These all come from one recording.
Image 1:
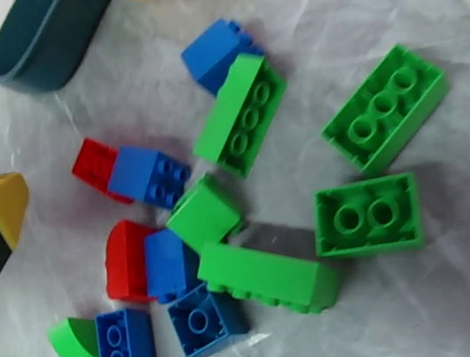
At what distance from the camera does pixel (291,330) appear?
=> Approx. 20.6 centimeters
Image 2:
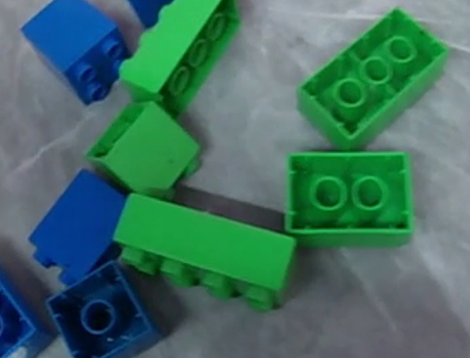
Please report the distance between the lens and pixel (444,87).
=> Approx. 25.0 centimeters
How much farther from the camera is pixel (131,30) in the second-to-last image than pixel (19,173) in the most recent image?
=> 11.4 centimeters
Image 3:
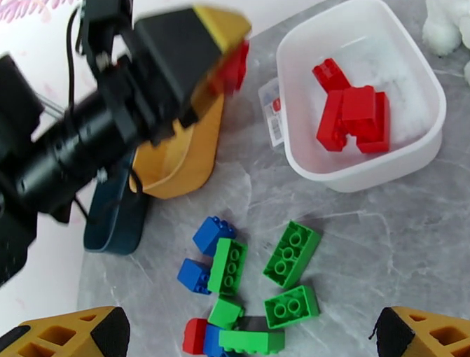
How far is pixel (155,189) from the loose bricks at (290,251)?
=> Approx. 24.1 centimeters
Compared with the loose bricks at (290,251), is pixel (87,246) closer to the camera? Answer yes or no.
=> No
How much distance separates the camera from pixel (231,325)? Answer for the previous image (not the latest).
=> Approx. 22.2 centimeters
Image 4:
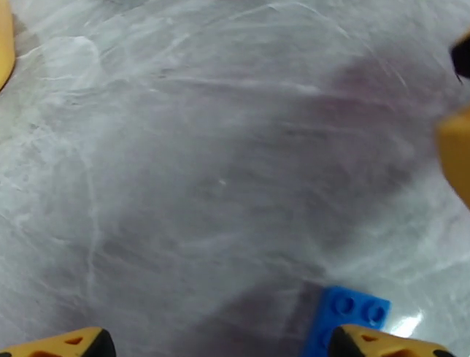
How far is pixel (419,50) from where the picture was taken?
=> Approx. 20.9 centimeters
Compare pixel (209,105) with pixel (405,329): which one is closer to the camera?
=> Pixel (405,329)
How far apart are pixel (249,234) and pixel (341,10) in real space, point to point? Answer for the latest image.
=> Approx. 21.0 centimeters
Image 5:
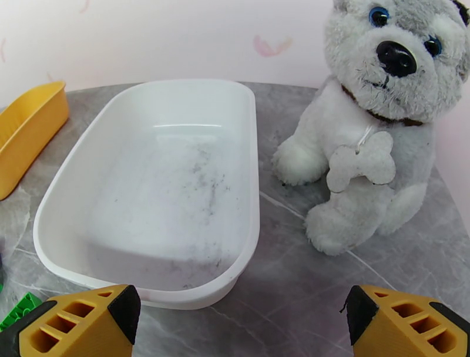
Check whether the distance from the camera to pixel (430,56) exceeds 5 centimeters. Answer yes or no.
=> Yes
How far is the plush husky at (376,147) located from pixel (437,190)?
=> Approx. 21.3 centimeters
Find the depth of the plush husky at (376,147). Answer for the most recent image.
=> Approx. 13.4 centimeters
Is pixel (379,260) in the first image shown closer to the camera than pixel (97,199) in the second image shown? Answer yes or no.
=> Yes
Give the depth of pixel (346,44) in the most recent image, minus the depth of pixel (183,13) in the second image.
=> -12.3 centimeters
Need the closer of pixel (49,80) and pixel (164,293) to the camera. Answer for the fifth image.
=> Pixel (164,293)
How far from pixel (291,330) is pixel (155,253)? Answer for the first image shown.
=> Approx. 9.5 centimeters
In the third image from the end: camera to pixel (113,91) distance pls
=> Approx. 15.1 centimeters
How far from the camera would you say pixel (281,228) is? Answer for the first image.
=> Approx. 22.8 centimeters
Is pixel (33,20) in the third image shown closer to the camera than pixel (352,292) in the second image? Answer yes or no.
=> No
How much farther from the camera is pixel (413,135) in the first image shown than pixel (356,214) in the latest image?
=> 3.4 centimeters
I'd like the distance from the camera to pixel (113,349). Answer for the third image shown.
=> Approx. 7.7 centimeters
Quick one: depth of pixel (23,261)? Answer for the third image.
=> Approx. 17.7 centimeters
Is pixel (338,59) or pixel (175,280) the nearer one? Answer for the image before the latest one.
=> Pixel (175,280)
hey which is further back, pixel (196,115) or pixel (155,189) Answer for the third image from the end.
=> Pixel (155,189)
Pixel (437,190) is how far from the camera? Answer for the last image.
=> Approx. 24.6 centimeters
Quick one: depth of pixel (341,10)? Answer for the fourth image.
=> Approx. 22.6 centimeters
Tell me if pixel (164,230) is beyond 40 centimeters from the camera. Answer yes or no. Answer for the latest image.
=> No
